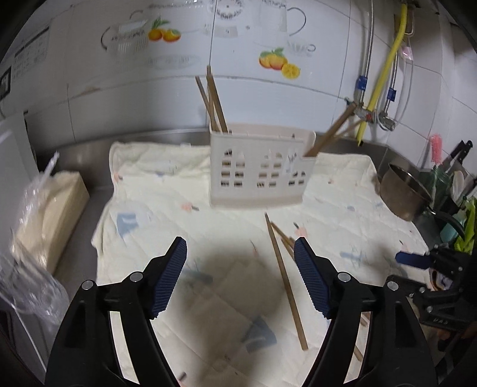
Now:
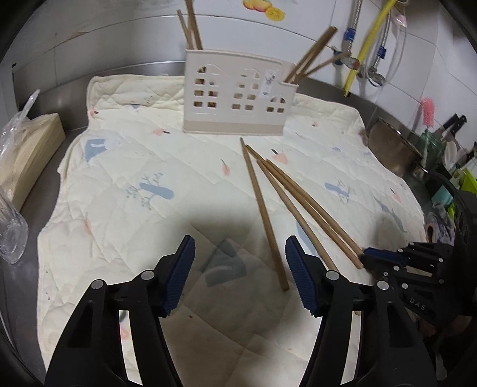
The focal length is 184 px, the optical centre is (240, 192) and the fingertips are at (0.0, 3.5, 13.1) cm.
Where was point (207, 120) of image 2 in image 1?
[234, 197]
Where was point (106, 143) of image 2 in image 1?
[138, 218]
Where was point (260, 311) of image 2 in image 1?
[288, 366]
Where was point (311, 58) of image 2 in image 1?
[331, 134]
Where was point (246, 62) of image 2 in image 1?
[269, 144]
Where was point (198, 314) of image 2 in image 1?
[242, 371]
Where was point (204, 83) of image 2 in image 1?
[231, 165]
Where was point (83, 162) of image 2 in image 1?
[117, 238]
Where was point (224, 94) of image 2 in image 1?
[249, 175]
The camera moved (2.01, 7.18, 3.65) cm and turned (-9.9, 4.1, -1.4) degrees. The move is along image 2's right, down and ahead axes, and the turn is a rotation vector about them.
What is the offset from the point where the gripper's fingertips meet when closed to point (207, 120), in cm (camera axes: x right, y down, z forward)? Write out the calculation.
In image 1: (234, 197)
Lens distortion: too large to triangulate
Estimated depth ≈ 28.5 cm
Right of the camera ≈ -5.4 cm
Down from the camera ≈ -11.9 cm
Offset = (right, down, depth) - fingertips = (-5.4, -11.9, 28.5) - (0.0, 3.5, 13.1) = (-5.4, -15.4, 15.4) cm
Would closing now pinch that exact spot? no
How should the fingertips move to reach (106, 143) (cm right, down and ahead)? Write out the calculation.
In image 1: (138, 218)
Lens distortion: too large to triangulate
Estimated depth ≈ 23.0 cm
Right of the camera ≈ -21.5 cm
Down from the camera ≈ -7.8 cm
Offset = (right, down, depth) - fingertips = (-21.5, -7.8, 23.0) - (0.0, 3.5, 13.1) = (-21.5, -11.3, 9.9) cm
Would closing now pinch that exact spot? no
